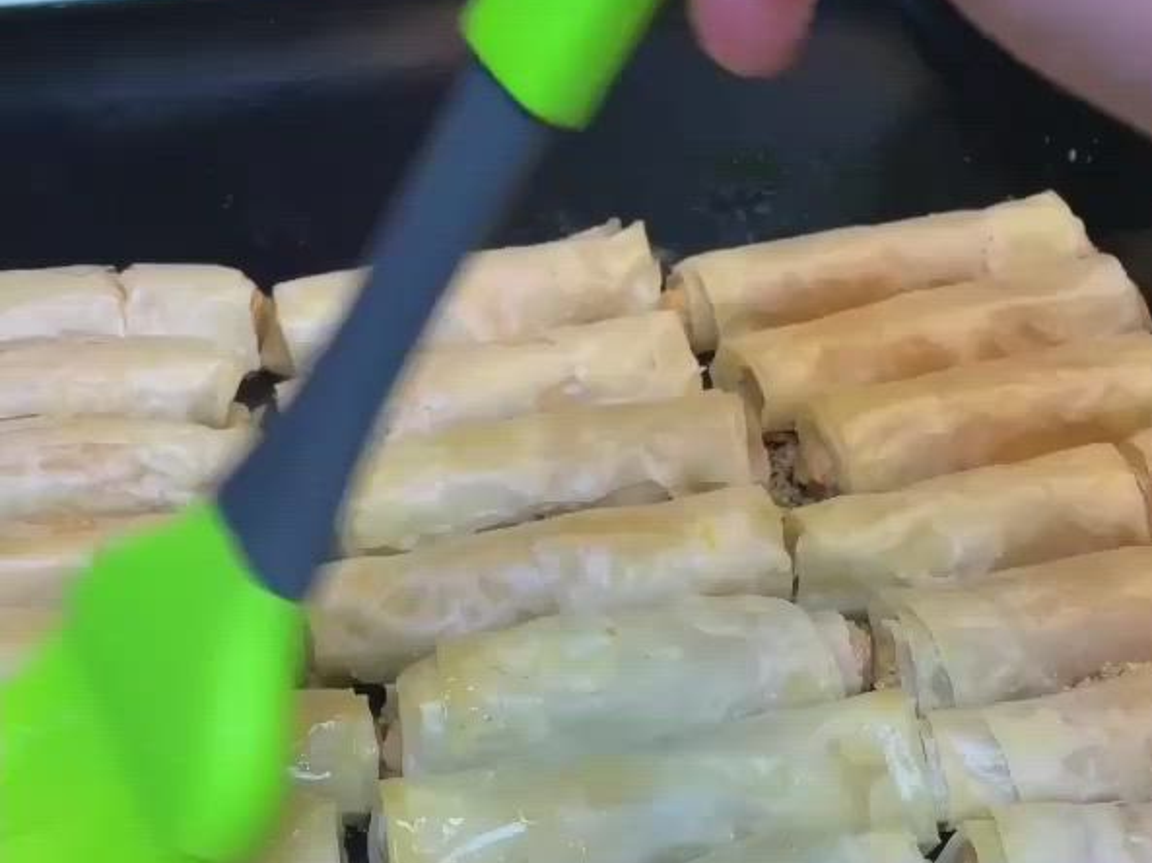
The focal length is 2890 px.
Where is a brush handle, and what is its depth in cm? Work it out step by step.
Position in the image: (379, 333)
Endpoints: (255, 572), (504, 90)
Size in pixels = √((504 − 255)² + (572 − 90)²) = 543 px
True size ≈ 6.7 cm
Depth = focal length × true size ÷ size in pixels = 2890 × 6.7 ÷ 543 = 35.7 cm
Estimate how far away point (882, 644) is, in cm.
49.4
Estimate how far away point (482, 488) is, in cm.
50.7
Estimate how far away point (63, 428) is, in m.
0.511
